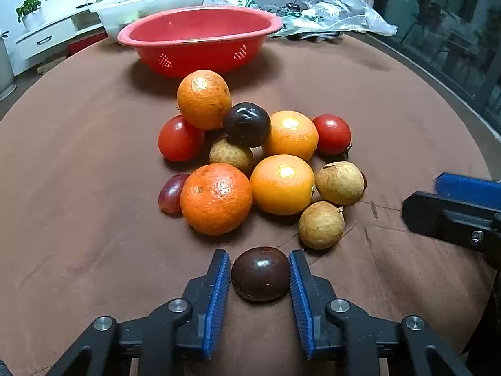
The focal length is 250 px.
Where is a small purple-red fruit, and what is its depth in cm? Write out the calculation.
Pixel: (171, 193)
Edges: (167, 214), (176, 173)
Apparent size = √((176 - 167)² + (214 - 173)²) = 42 px
Actual size ≈ 2.5 cm
Distance from the camera = focal length · actual size / apparent size = 250 · 2.5 / 42 = 14.9 cm
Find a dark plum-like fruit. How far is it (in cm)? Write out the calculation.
Pixel: (247, 125)
Edges: (225, 118), (270, 132)
Apparent size = √((270 - 225)² + (132 - 118)²) = 47 px
Actual size ≈ 2.7 cm
Distance from the camera = focal length · actual size / apparent size = 250 · 2.7 / 47 = 14.4 cm
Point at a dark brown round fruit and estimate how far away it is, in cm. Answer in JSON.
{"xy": [261, 273], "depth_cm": 10.7}
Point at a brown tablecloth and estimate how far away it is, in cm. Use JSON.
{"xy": [62, 186], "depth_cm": 14.9}
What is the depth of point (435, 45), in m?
1.728
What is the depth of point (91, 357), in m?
0.051
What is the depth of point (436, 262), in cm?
13.4
